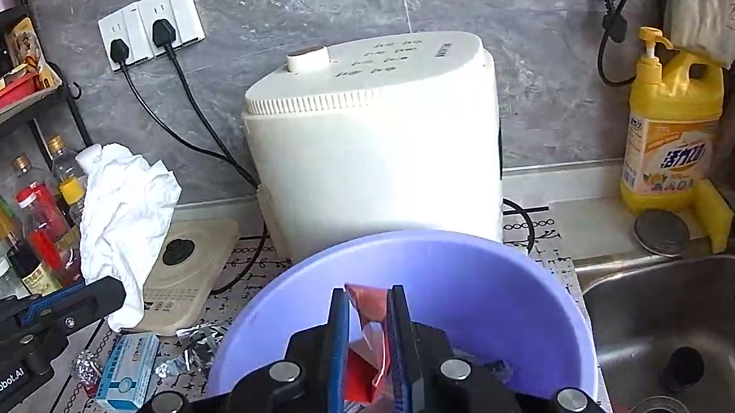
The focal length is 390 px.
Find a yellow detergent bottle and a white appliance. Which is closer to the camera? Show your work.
Yellow detergent bottle: at (674, 101), depth ~ 32.6 cm
White appliance: at (379, 134), depth ~ 23.8 cm
Compare the depths: 23.8 < 32.6
Answer: white appliance
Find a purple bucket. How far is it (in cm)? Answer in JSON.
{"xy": [496, 304], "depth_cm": 22.7}
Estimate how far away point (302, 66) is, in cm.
31.4
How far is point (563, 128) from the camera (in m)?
0.452
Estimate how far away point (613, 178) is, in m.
0.460
